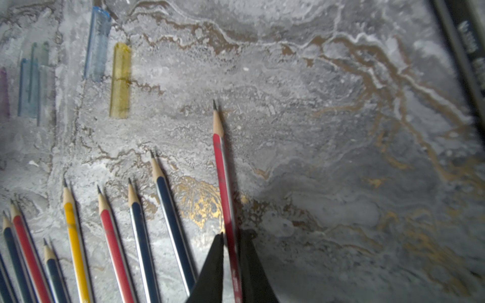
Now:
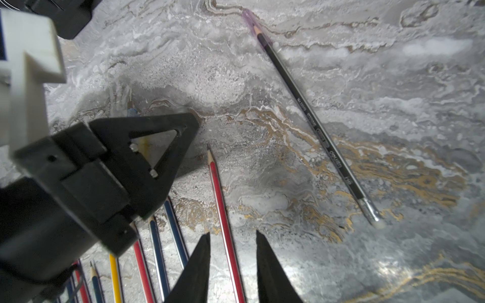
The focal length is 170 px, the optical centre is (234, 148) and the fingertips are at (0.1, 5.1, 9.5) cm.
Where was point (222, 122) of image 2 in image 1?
[271, 57]
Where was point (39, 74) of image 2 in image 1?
out of view
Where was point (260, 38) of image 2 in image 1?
out of view
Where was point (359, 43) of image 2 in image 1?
out of view
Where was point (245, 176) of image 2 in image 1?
[304, 161]
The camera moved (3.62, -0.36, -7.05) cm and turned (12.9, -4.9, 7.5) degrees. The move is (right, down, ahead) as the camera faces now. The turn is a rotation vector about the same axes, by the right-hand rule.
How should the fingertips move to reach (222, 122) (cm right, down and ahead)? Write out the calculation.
Match in image 1: (271, 57)
Lens distortion: small
Without the rotation = (271, 57) rotated by (-12.9, 4.9, -7.5) degrees = (273, 96)
Parallax in x = 273 - 222 = 51 px
Pixels from centre = 273 - 234 = 39 px
Depth = (focal length * move right - pixels from centre * move ahead) / parallax = (170 * 3.62 - 39 * (-7.05)) / 51 = (615.4 - (-274.95)) / 51 = 890.35 / 51 = 17.5 cm
Right of the camera: about -1.3 cm
Down from the camera: about -2.5 cm
From the fingertips = (right, down, depth) - fingertips = (-1.3, -2.5, 17.5) - (0.1, 5.1, 9.5) = (-1.4, -7.6, 8.0) cm
Between the fingers? no
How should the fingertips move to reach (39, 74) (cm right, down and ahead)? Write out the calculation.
Match in image 1: out of view, so can't triangulate
Depth: about 10.6 cm
Right of the camera: about -12.3 cm
Down from the camera: about -4.3 cm
From the fingertips = (right, down, depth) - fingertips = (-12.3, -4.3, 10.6) - (0.1, 5.1, 9.5) = (-12.4, -9.4, 1.1) cm
Between the fingers? no
